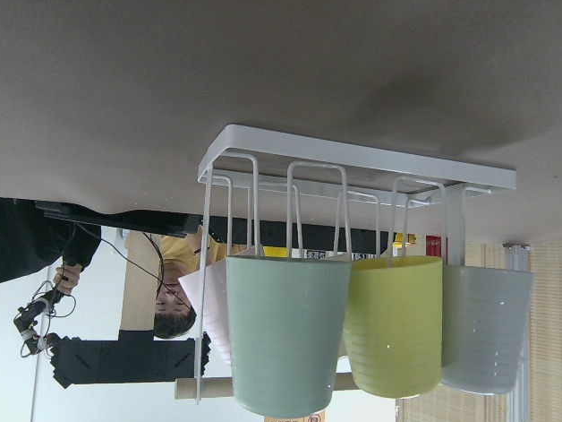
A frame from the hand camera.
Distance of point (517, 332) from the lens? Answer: 27.1 cm
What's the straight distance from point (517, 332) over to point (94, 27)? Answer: 29.3 cm
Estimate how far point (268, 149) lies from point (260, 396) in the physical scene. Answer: 13.9 cm
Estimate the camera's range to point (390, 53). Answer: 16.0 cm
